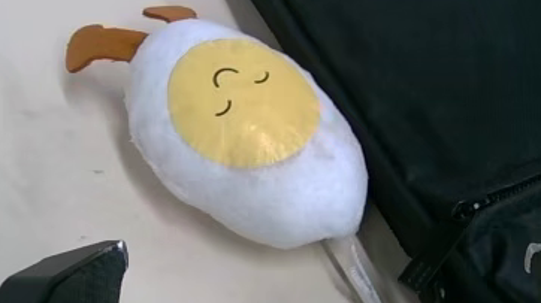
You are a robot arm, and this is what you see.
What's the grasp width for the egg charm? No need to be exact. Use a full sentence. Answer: The egg charm is roughly 6 centimetres across.
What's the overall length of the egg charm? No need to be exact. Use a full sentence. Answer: Judging from the image, the egg charm is about 9 centimetres long.
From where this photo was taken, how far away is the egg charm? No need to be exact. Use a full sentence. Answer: From where the picture was taken, the egg charm is about 18 centimetres away.
